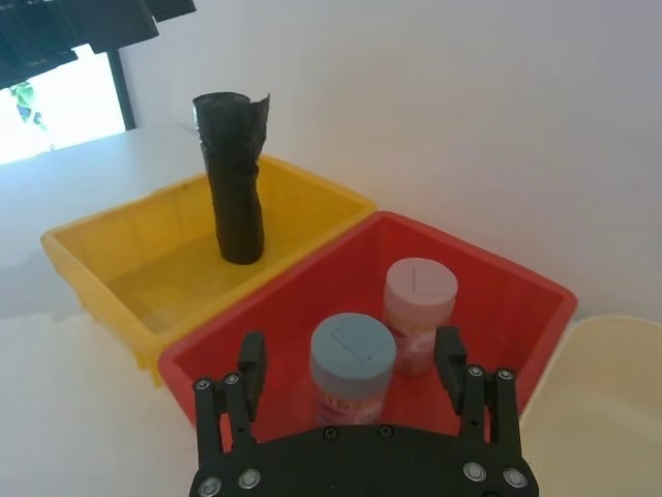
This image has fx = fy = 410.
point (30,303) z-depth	0.353 m
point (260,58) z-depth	0.468 m
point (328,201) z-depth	0.410 m
